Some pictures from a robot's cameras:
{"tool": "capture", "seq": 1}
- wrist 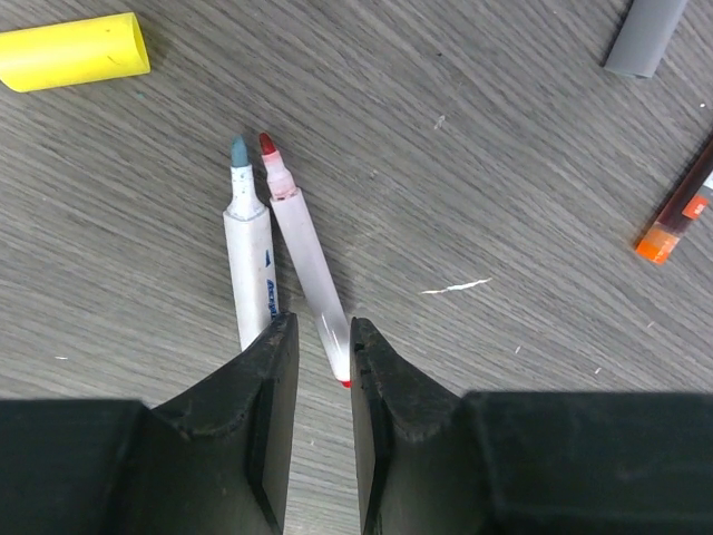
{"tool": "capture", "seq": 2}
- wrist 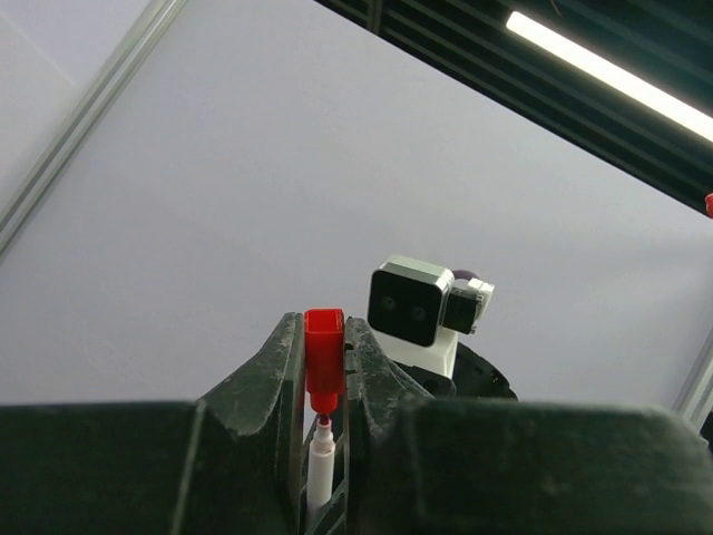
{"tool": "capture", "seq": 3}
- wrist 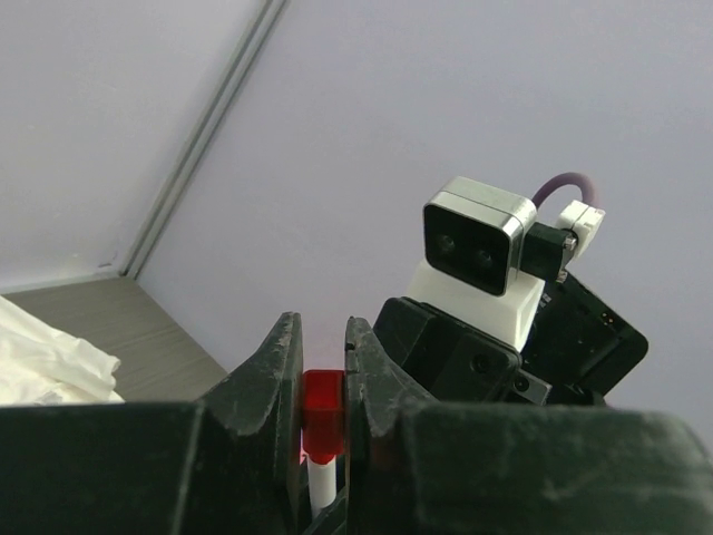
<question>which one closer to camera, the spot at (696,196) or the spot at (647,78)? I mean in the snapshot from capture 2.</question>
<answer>The spot at (647,78) is closest.</answer>
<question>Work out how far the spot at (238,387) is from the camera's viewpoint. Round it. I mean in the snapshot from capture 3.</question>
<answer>0.09 meters, roughly.</answer>
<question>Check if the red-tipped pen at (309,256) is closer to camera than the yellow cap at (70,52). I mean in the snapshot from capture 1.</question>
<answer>No.</answer>
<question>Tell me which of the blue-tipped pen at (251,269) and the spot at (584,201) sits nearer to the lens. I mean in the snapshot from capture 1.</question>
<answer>The blue-tipped pen at (251,269) is closer to the camera.</answer>
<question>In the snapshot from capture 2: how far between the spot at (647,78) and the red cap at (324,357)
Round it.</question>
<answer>About 2.53 meters, straight-line.</answer>
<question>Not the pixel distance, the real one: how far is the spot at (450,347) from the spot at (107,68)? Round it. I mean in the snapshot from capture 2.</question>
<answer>Approximately 0.74 meters.</answer>
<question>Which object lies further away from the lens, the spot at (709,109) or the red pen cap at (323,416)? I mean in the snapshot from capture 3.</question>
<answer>I'd go with the spot at (709,109).</answer>
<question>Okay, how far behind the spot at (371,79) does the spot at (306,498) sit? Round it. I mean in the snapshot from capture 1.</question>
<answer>Close to 0.07 meters.</answer>
